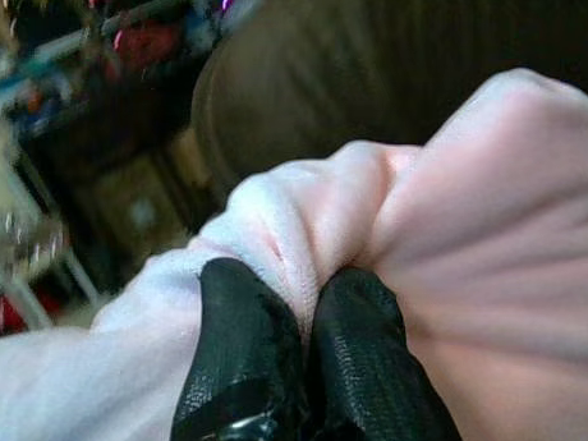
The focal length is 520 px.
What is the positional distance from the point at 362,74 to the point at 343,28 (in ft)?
0.235

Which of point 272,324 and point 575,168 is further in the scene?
point 575,168

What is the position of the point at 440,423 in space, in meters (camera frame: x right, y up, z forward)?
(0.017, -0.024, 0.061)

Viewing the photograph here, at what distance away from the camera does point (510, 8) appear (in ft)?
1.933

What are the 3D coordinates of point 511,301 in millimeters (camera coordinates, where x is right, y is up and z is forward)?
(43, -16, 107)

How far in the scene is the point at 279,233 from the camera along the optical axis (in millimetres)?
97

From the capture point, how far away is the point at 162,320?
0.352 ft

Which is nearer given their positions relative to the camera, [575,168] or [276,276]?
[276,276]

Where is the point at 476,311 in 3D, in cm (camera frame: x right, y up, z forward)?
(3.6, -1.8, 10.7)

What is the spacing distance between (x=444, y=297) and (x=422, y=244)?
1.2 centimetres

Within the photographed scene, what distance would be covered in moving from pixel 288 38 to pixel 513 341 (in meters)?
0.732

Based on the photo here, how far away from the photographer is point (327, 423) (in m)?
0.064

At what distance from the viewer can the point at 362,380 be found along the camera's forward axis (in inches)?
2.52

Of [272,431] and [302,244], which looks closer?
[272,431]

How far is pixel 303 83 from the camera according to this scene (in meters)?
0.772

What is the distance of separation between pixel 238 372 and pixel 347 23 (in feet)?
2.468

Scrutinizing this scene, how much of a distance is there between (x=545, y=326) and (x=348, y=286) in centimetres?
4.6

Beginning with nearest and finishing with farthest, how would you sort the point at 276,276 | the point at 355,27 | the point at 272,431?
the point at 272,431
the point at 276,276
the point at 355,27

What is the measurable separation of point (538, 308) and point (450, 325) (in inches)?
0.67

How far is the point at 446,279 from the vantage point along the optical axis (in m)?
0.110

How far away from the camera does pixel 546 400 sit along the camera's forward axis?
0.318ft

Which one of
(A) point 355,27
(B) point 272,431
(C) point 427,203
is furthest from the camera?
(A) point 355,27

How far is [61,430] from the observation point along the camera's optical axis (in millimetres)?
100
